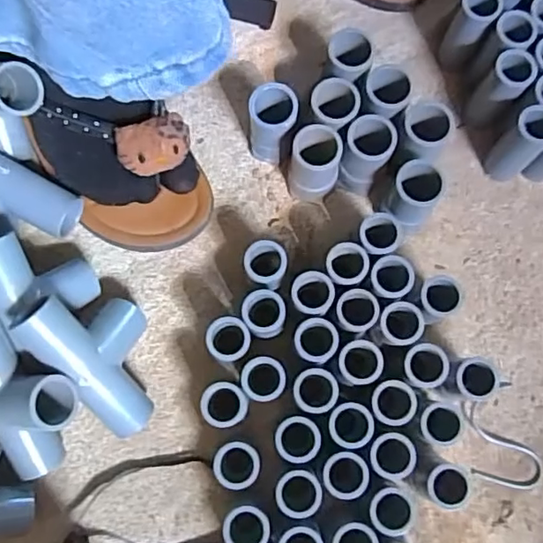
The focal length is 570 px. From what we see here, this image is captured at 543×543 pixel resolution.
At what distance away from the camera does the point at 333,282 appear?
1.224 feet

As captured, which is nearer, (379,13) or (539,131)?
(539,131)

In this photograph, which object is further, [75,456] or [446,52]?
[446,52]

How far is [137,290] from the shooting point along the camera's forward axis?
0.42 metres

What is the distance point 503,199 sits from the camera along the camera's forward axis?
1.464 ft

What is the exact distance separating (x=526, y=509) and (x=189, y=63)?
0.36m

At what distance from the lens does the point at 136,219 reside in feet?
1.38

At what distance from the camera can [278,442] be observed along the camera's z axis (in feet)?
1.16

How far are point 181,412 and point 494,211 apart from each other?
0.28 meters

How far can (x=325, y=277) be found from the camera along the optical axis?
0.38m

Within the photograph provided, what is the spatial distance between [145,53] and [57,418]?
229mm

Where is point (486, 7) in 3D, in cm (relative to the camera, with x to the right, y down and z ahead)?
(15.1, -18.5, 40.9)

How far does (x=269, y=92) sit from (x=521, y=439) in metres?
0.30

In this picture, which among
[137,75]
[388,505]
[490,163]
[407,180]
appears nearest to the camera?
[137,75]

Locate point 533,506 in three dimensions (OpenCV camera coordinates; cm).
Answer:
(18.4, 16.5, 39.5)

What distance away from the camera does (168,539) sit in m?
0.39

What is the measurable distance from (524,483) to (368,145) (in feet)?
0.86

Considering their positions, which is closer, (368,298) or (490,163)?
(368,298)

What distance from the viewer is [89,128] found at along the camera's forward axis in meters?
0.40

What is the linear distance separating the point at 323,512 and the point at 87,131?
11.76 inches

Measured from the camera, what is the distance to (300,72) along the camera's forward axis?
18.42 inches

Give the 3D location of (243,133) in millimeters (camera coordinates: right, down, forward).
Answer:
(-22, -109, 455)

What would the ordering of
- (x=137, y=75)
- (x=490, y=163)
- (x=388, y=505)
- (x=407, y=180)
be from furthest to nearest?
(x=490, y=163)
(x=407, y=180)
(x=388, y=505)
(x=137, y=75)
